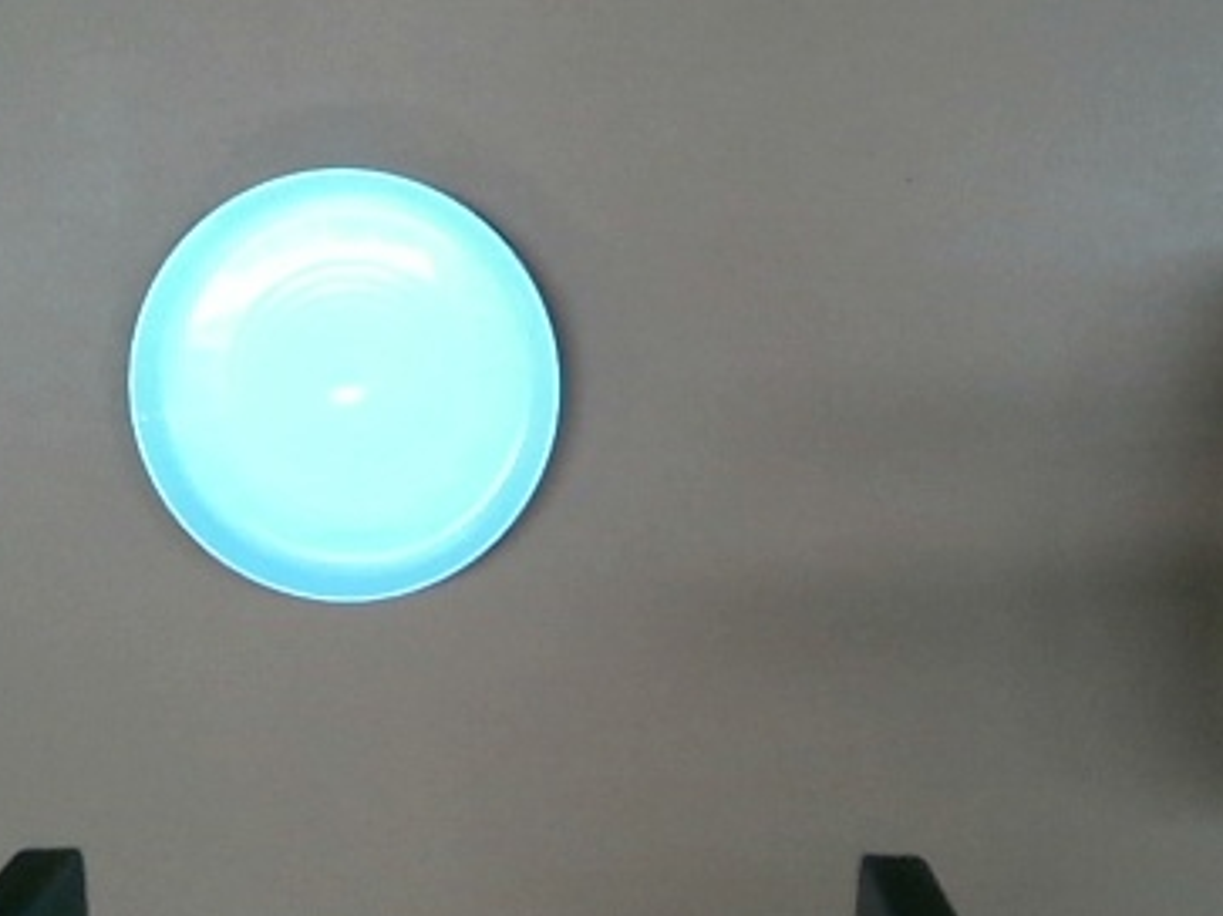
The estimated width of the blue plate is 187 millimeters.
